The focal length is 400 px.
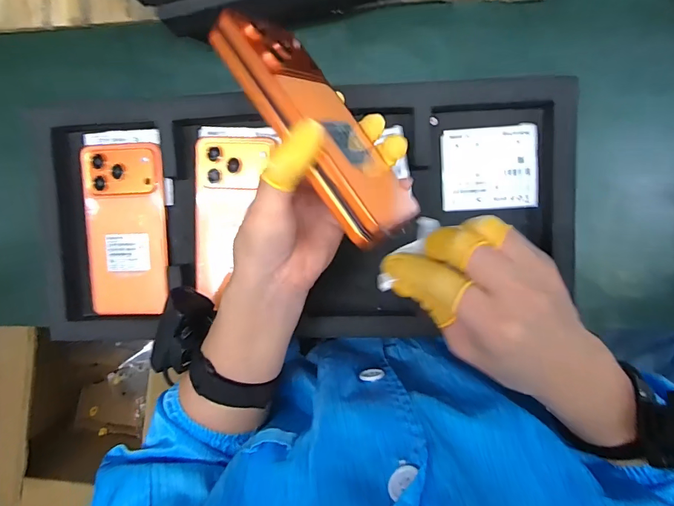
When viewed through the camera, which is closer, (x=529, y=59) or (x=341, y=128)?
(x=341, y=128)

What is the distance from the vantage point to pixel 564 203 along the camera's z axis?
13.62 inches

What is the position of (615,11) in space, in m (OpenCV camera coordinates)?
(0.251, -0.218, 0.358)

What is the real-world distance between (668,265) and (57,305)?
0.589 meters

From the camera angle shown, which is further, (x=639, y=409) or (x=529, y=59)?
(x=529, y=59)

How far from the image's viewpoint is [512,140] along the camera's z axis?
363 millimetres

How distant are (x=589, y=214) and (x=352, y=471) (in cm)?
32.8

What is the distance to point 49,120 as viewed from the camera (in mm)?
361

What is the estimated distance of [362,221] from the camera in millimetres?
223

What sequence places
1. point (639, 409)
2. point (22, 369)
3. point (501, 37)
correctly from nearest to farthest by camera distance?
point (639, 409), point (501, 37), point (22, 369)

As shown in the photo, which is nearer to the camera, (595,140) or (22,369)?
(595,140)

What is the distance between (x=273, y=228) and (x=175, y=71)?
22.5cm

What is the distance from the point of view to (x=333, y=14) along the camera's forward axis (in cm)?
36.9

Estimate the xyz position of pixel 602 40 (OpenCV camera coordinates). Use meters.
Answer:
(0.242, -0.193, 0.362)

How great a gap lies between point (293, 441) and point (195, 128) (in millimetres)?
287

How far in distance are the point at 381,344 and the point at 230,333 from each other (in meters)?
0.167

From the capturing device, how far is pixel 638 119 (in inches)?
14.53

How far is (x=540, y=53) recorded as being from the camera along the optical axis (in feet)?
1.211

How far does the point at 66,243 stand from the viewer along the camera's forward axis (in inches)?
14.68

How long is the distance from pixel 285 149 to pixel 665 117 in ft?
1.208

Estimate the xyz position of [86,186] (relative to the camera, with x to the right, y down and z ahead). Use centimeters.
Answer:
(-23.5, -6.2, 37.4)

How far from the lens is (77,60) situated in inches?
14.91

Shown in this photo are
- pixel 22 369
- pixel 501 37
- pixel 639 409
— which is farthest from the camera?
pixel 22 369
